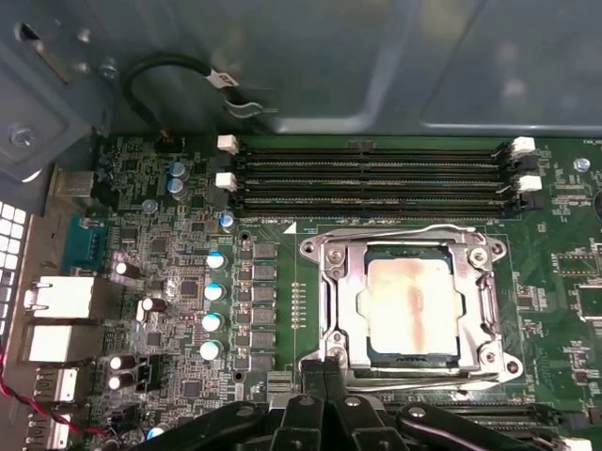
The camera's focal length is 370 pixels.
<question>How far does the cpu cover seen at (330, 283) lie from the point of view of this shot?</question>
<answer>about 17.6 cm</answer>
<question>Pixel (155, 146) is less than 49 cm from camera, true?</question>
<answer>yes</answer>
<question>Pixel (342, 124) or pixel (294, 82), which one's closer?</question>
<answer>pixel (294, 82)</answer>
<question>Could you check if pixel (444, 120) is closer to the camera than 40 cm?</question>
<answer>yes</answer>
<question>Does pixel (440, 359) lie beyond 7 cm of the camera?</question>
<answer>yes</answer>
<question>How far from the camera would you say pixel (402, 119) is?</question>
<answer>about 19.0 cm</answer>
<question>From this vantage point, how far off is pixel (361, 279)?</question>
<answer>about 17.5 cm</answer>
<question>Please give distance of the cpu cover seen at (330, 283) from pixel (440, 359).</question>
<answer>about 6.0 cm</answer>
